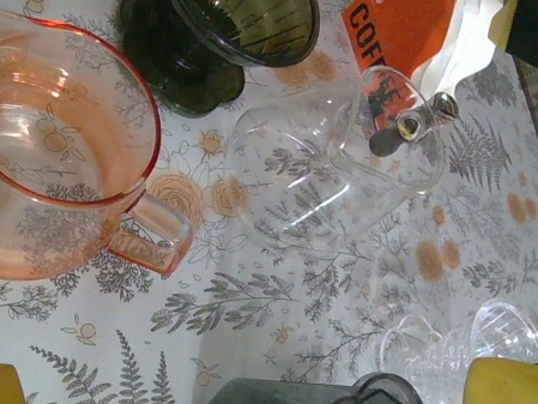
After going 11 cm forward, am I still short of the orange pitcher?
(A) No (B) Yes
Answer:
B
quick check: the orange pitcher left or right of the tool tip
(A) left (B) right
Answer:
A
